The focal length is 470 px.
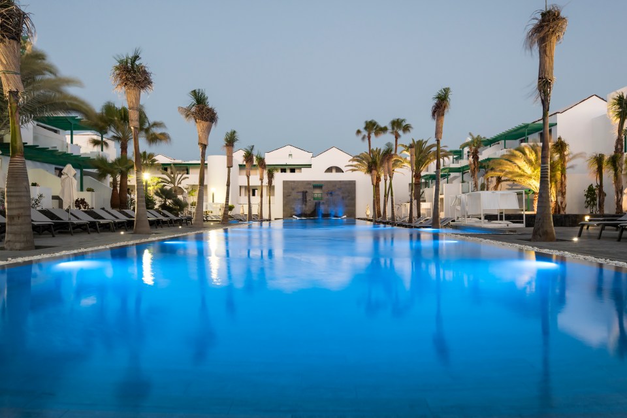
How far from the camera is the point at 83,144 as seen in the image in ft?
155

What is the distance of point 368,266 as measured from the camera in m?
8.52

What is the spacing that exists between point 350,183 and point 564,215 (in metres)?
31.6

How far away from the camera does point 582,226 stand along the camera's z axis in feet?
49.3

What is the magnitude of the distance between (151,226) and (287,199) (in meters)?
32.7

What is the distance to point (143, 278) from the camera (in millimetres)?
6961

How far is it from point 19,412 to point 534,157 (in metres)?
32.5

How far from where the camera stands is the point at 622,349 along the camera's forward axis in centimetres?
340

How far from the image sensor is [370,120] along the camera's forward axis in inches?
1869

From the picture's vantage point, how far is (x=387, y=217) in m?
42.7

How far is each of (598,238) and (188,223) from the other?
80.6ft

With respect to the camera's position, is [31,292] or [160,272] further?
[160,272]

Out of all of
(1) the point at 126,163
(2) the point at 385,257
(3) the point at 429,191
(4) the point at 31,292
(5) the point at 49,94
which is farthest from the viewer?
(3) the point at 429,191

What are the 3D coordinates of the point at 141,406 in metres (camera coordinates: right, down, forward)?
(-0.88, 1.01, 2.40)

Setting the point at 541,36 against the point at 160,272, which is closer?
the point at 160,272

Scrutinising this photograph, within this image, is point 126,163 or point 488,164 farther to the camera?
point 488,164

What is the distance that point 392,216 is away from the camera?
33.3m

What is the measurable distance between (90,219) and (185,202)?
44.7 ft

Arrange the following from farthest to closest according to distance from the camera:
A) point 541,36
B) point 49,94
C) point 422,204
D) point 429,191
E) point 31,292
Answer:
point 429,191
point 422,204
point 49,94
point 541,36
point 31,292

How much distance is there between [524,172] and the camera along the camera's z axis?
3134 centimetres

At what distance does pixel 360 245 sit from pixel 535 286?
7.25 metres

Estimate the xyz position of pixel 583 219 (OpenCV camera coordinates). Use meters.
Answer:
(14.26, 0.57, 24.84)

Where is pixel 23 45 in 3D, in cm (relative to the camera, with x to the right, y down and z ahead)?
(-1077, -607, 1745)
